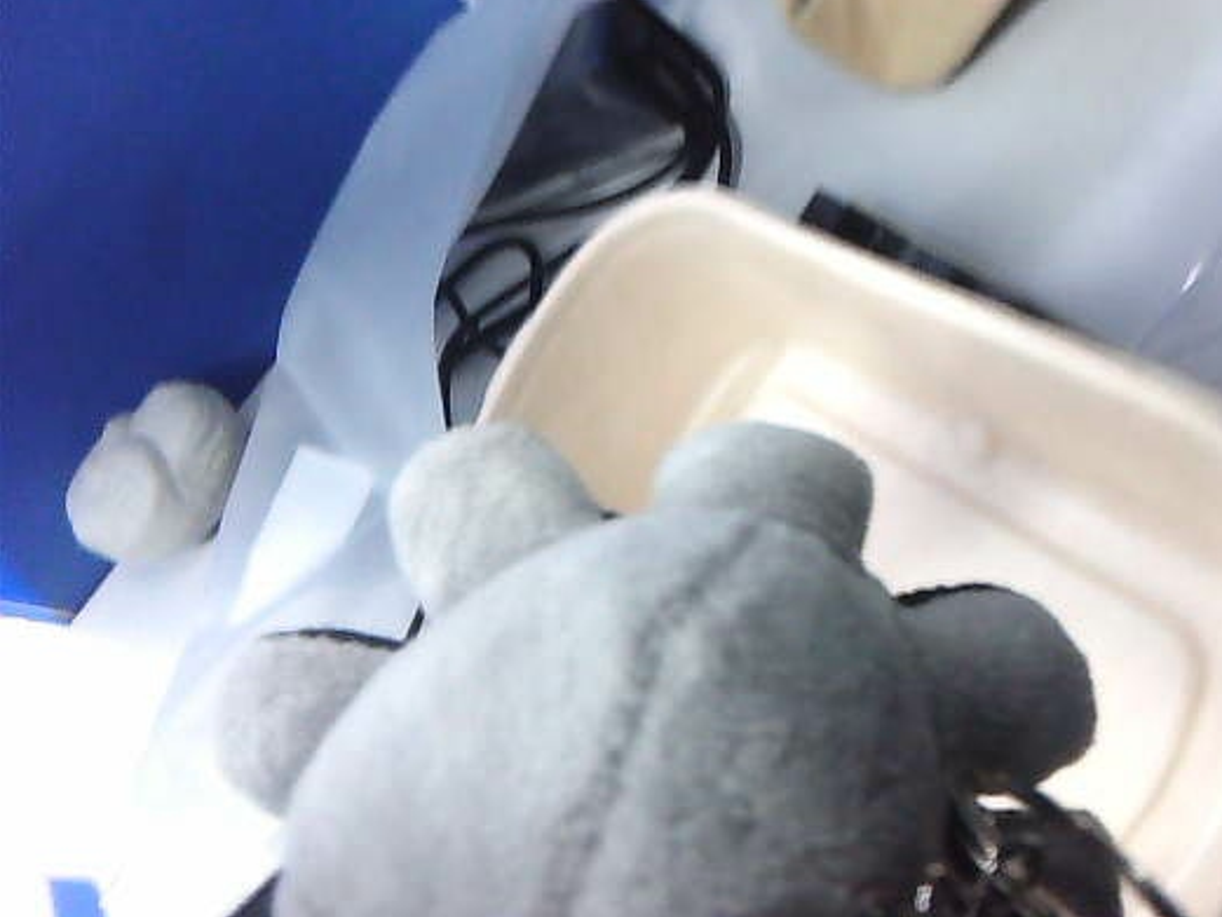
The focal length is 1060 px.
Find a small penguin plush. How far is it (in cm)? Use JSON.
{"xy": [667, 709], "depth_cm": 7.2}
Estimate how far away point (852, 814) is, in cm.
7.2
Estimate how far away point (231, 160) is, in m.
0.41
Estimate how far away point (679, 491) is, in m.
0.11
